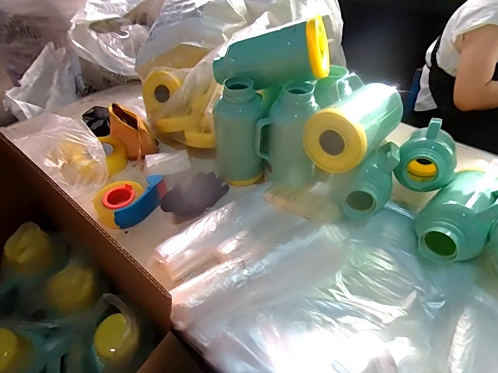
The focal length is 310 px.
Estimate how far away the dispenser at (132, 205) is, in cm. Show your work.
Edge pixels: (94, 207), (161, 194)
Physical size ≈ 16.7 cm
Size in the image = √((161 - 94)² + (207 - 194)²) = 68 px
Distance from the camera = focal length × physical size / size in the image = 310 × 16.7 / 68 = 76.1 cm
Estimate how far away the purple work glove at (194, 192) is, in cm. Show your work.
Edge pixels: (165, 212), (216, 175)
Physical size ≈ 16.2 cm
Size in the image = √((216 - 165)² + (212 - 175)²) = 63 px
Distance from the camera = focal length × physical size / size in the image = 310 × 16.2 / 63 = 79.7 cm
